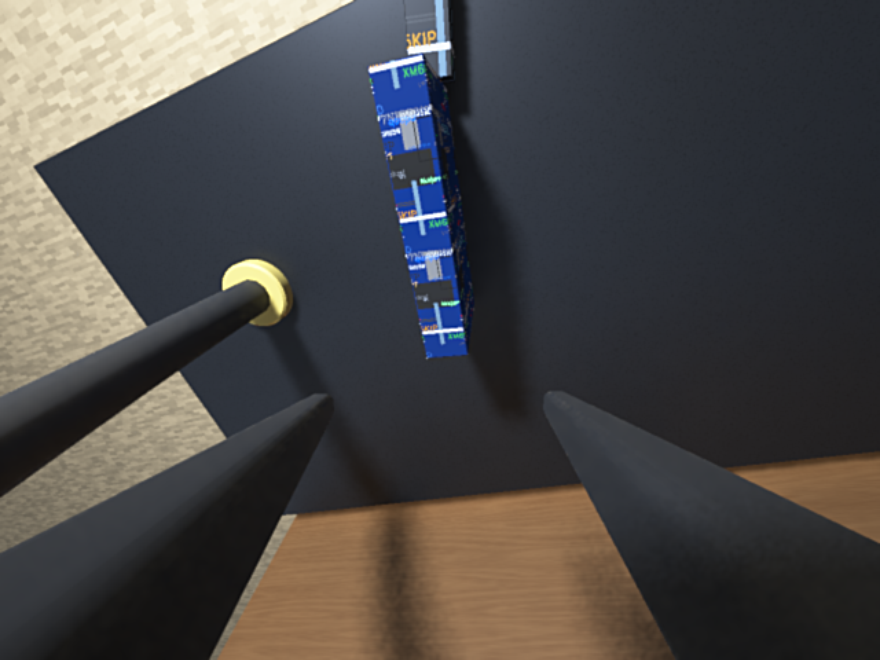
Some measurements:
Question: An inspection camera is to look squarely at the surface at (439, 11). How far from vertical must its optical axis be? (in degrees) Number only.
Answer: 0

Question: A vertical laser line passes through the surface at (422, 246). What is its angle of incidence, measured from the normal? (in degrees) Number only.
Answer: 0

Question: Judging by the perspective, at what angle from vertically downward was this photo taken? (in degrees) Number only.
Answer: 27

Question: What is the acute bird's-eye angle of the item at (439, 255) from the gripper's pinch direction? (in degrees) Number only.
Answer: 81

